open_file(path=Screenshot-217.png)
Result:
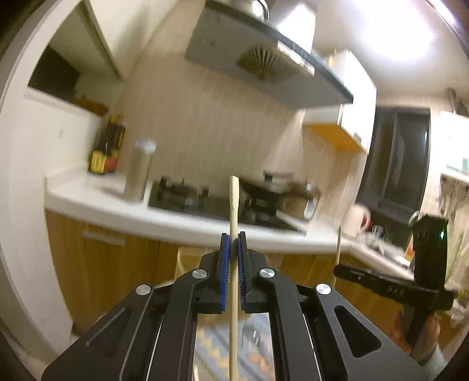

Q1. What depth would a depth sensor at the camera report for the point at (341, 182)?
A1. ~1403 mm

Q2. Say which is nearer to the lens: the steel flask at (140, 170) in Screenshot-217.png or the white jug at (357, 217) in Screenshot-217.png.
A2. The steel flask

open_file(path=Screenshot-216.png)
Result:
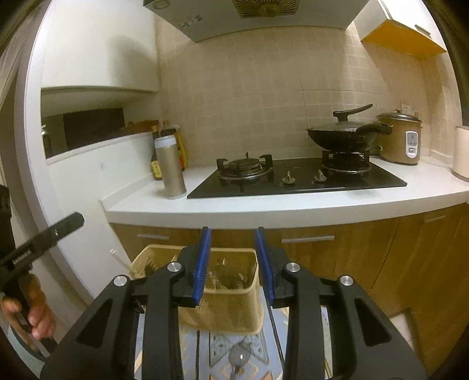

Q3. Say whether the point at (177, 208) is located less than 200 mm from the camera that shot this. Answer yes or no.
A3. No

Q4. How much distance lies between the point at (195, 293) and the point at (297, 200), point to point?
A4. ~404 mm

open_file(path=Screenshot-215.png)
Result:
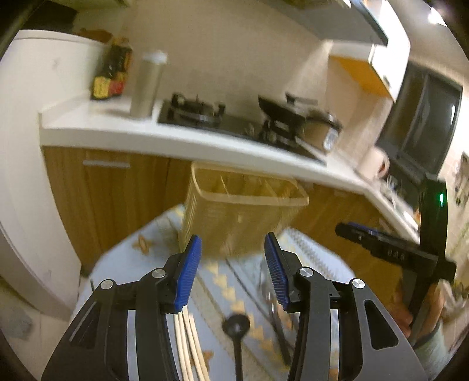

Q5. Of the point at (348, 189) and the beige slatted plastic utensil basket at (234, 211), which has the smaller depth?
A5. The beige slatted plastic utensil basket at (234, 211)

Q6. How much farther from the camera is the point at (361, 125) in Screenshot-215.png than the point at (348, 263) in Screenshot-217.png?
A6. 258 mm

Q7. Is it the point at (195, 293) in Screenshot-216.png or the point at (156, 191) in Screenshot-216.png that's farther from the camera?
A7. The point at (156, 191) in Screenshot-216.png

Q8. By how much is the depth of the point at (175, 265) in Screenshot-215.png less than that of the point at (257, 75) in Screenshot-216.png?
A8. 708 mm

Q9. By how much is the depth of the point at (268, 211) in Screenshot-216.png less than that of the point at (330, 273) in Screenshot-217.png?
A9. 529 mm

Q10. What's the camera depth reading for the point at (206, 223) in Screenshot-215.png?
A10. ~234 mm

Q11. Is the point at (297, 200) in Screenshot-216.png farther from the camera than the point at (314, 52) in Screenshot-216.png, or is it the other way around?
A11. The point at (314, 52) in Screenshot-216.png

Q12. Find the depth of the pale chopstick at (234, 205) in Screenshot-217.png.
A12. ~141 mm

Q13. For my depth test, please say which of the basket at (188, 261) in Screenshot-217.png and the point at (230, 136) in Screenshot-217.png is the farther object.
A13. The point at (230, 136) in Screenshot-217.png

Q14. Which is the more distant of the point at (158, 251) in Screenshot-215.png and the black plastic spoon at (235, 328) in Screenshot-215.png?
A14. The point at (158, 251) in Screenshot-215.png

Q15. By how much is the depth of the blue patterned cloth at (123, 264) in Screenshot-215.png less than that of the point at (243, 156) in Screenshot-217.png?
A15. 917 mm

